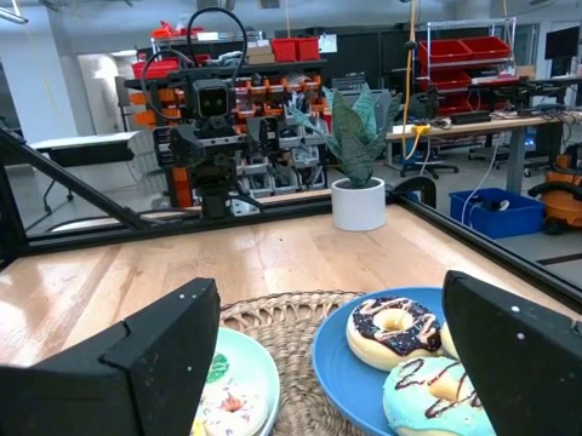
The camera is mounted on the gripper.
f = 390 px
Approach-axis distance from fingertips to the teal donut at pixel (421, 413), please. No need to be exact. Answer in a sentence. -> Depth-wise, along the approach, the teal donut at pixel (421, 413) lies in front of the fingers by 9 cm.
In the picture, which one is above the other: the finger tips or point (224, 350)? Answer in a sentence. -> In the picture, the finger tips are above point (224, 350).
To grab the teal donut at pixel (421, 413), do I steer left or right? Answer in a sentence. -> Relative to the gripper, the teal donut at pixel (421, 413) is on the right.
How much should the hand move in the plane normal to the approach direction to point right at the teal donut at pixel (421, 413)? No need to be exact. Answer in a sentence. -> The sideways and vertical offset from the gripper's axis to the teal donut at pixel (421, 413) is 7 cm to the right and 14 cm down.
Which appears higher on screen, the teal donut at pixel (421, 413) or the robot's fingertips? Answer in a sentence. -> In the picture, the robot's fingertips appear higher than the teal donut at pixel (421, 413).
